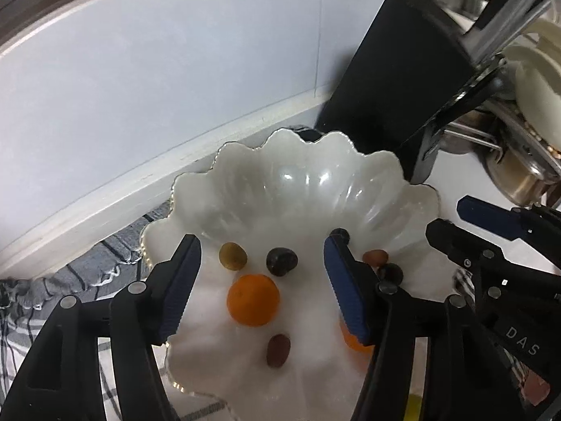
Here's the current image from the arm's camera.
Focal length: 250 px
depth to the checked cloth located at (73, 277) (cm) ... 22.2
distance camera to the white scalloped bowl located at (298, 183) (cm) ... 27.8
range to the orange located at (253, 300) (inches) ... 7.2
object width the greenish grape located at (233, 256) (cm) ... 2.9
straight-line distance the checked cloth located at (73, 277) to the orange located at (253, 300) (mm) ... 226
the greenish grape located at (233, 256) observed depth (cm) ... 22.6
